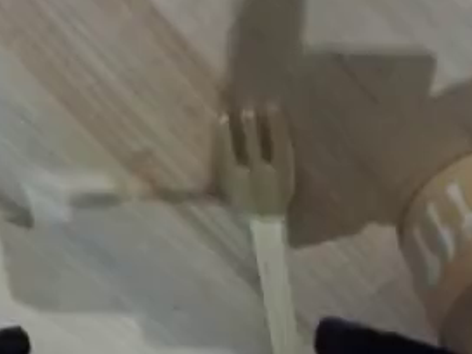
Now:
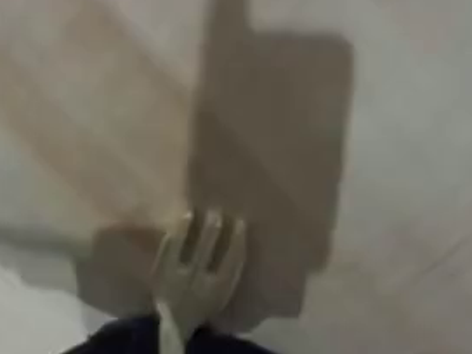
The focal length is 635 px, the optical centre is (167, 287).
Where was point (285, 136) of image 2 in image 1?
[259, 82]
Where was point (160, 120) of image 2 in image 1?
[158, 72]
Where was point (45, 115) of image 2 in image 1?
[64, 71]
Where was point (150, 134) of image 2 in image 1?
[149, 85]
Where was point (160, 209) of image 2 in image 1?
[159, 151]
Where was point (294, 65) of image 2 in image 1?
[263, 21]
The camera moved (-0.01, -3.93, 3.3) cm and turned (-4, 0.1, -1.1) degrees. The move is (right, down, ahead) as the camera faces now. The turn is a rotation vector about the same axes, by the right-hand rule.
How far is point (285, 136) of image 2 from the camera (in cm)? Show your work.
Match in image 1: (259, 82)
Lens distortion: small
Corrected for the turn = (259, 82) rotated by (4, -0.1, 1.1) degrees = (265, 34)
Parallax in y = 34 - 136 = -102 px
Pixels from centre = 34 - 287 = -253 px
Depth = (focal length * move down - pixels from centre * move ahead) / parallax = (635 * (-3.93) - (-253) * 3.3) / (-102) = (-2495.55 - (-834.9)) / (-102) = -1660.65 / (-102) = 16.3 cm
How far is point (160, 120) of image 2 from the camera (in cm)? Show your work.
Match in image 1: (158, 72)
Lens distortion: small
Corrected for the turn = (158, 72) rotated by (4, -0.1, 1.1) degrees = (161, 21)
Parallax in y = 21 - 120 = -99 px
Pixels from centre = 21 - 287 = -266 px
Depth = (focal length * move down - pixels from centre * move ahead) / parallax = (635 * (-3.93) - (-266) * 3.3) / (-99) = (-2495.55 - (-877.8)) / (-99) = -1617.75 / (-99) = 16.3 cm
